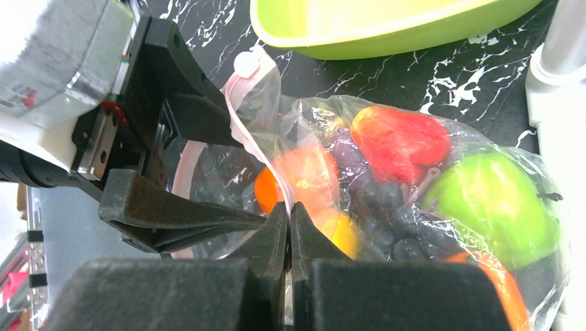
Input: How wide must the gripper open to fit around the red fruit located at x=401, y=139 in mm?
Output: 65
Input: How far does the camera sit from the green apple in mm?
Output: 171
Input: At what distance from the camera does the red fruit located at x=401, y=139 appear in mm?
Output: 203
